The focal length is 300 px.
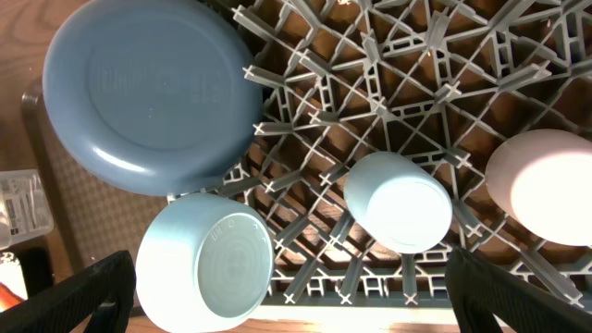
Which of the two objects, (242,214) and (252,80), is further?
(252,80)

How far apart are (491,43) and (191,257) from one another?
0.314m

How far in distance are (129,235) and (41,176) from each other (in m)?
0.207

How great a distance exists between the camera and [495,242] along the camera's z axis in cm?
29.4

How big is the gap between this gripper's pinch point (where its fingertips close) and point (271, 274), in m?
0.184

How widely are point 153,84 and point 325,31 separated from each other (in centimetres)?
18.7

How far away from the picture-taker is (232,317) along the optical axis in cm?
22.7

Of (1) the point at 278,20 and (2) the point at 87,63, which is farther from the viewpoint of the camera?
(1) the point at 278,20

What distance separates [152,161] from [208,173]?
0.168 feet

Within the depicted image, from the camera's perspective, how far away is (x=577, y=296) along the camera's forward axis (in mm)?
236

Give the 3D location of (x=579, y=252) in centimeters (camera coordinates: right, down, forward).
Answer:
(26.2, 8.0, 27.2)

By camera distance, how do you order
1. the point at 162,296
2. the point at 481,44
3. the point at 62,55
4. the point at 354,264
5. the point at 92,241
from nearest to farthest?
the point at 162,296
the point at 62,55
the point at 481,44
the point at 354,264
the point at 92,241

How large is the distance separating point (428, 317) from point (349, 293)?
10.0cm

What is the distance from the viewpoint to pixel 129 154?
0.257 meters

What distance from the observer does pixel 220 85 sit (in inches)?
11.04

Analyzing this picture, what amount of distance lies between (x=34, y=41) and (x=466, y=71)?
628mm

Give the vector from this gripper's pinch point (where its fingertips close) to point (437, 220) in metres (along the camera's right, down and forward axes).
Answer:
(0.098, 0.003, 0.107)

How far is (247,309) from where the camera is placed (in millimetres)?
240

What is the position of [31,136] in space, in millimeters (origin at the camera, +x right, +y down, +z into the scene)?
(-444, -49, 506)

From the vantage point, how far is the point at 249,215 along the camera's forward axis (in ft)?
0.824

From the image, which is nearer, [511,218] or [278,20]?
[511,218]

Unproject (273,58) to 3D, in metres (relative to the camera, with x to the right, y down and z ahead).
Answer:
(-0.023, -0.123, 0.347)

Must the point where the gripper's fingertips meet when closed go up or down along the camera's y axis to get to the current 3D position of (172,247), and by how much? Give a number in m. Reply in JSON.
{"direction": "down", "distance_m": 0.026}

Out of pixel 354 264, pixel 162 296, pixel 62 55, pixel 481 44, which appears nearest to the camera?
pixel 162 296

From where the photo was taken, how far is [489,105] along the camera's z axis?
275 mm

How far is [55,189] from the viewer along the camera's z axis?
1.639ft

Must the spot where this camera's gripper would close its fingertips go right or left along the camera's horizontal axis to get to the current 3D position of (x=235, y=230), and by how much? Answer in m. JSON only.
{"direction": "left", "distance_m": 0.047}
